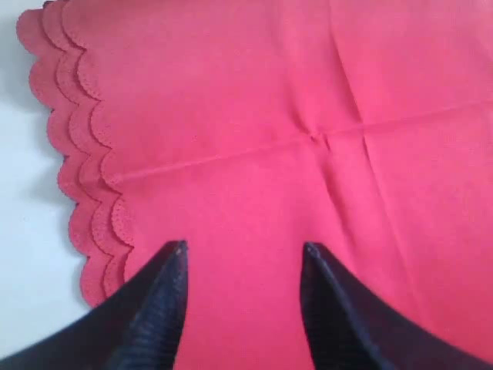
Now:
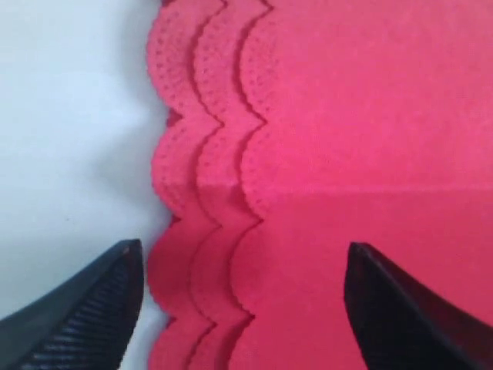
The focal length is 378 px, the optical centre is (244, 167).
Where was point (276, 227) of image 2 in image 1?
[132, 196]
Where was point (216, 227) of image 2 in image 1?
[99, 203]
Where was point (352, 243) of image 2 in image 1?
on the gripper
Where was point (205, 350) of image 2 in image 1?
[110, 271]
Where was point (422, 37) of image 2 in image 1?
[183, 91]
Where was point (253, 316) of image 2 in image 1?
[133, 247]
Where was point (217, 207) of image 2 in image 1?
[95, 192]
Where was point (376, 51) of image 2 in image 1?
[161, 103]
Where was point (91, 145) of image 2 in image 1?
[27, 180]
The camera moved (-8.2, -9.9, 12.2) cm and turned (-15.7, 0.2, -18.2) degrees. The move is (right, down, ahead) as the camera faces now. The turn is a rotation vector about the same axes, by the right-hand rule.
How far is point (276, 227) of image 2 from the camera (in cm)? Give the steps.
Match in image 1: (132, 196)
Lens distortion: small
With the camera's turn undone = (132, 196) rotated by (15.7, -0.2, 18.2) degrees = (140, 55)
Disparity in y = 55 - 227 = -172 px
Pixels from centre = 55 - 167 = -112 px
Depth = (focal length × move down - pixels from centre × move ahead) / disparity = (378 × (-9.9) - (-112) × 12.2) / (-172) = (-3742.2 - (-1366.4)) / (-172) = -2375.8 / (-172) = 13.8 cm
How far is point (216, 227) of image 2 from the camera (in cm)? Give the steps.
Match in image 1: (99, 203)
Lens distortion: small
With the camera's turn undone = (99, 203) rotated by (15.7, -0.2, 18.2) degrees = (106, 51)
Disparity in y = 51 - 227 = -176 px
Pixels from centre = 51 - 167 = -116 px
Depth = (focal length × move down - pixels from centre × move ahead) / disparity = (378 × (-9.9) - (-116) × 12.2) / (-176) = (-3742.2 - (-1415.2)) / (-176) = -2327 / (-176) = 13.2 cm
